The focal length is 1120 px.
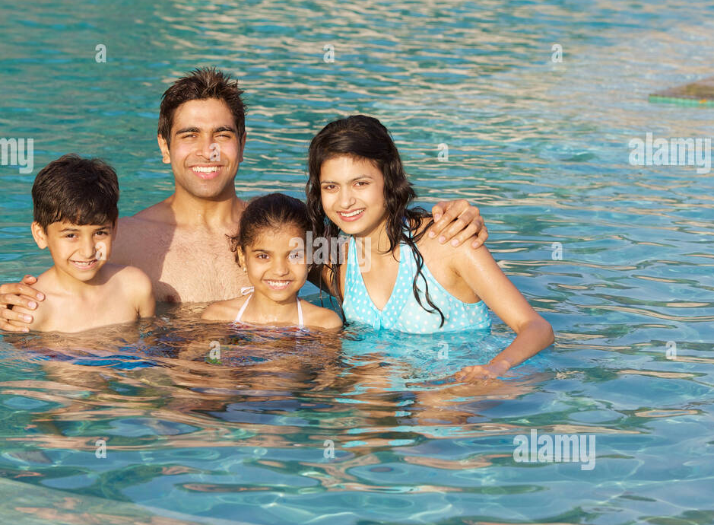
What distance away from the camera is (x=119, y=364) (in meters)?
4.78

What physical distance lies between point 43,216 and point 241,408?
1.28 m

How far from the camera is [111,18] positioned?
14.7 m

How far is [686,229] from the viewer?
7.27 metres

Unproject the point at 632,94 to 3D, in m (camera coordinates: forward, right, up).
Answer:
(11.46, 2.78, 1.69)

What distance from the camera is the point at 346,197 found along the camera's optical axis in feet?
16.0

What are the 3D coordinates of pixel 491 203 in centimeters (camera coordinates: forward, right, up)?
(784, 94, 41)

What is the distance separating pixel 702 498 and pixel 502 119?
6.93 m

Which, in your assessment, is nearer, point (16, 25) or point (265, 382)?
point (265, 382)

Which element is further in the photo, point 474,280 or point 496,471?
point 474,280

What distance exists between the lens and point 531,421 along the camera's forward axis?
436 cm

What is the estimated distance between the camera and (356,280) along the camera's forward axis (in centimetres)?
538

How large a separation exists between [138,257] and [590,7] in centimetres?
1294

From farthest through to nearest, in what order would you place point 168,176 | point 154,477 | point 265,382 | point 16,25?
point 16,25 > point 168,176 > point 265,382 > point 154,477

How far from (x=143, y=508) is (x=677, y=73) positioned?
33.6 feet

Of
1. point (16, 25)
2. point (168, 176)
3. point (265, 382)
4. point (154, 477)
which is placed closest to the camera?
point (154, 477)

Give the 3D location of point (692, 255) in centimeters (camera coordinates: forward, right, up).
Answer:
(674, 200, 4)

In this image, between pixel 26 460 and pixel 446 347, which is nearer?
pixel 26 460

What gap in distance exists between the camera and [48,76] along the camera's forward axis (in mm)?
11441

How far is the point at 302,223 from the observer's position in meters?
5.08

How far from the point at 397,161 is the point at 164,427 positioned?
1.59 m

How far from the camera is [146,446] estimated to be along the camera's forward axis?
4090mm

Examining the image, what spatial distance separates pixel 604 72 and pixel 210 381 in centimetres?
903
